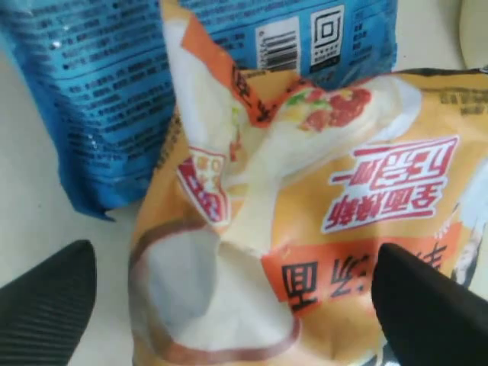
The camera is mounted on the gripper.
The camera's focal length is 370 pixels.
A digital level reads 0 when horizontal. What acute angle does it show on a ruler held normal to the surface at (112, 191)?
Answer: 48 deg
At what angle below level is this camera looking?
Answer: 67 deg
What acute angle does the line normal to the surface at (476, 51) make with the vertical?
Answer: 82 deg
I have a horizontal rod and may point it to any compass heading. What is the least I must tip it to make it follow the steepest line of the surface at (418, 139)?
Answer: 20 deg
